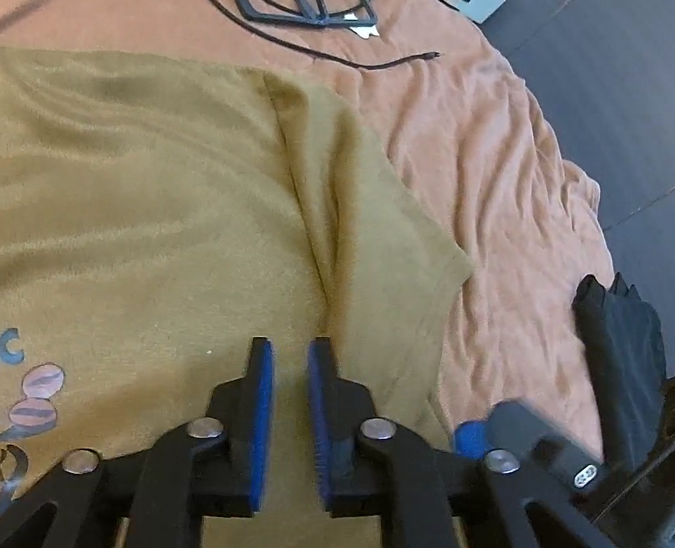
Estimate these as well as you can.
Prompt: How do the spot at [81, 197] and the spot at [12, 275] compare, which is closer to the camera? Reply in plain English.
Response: The spot at [12, 275] is closer.

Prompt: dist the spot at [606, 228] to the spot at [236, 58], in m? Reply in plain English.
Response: About 1.267 m apart.

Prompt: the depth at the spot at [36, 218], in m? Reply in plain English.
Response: Depth: 0.133 m.

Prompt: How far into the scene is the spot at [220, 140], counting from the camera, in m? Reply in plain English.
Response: Looks like 0.197 m.

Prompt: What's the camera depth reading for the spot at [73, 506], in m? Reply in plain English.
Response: It's about 0.048 m away.

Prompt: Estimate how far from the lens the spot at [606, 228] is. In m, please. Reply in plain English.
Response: About 1.092 m from the camera.

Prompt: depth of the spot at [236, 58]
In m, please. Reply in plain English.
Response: 0.240 m.

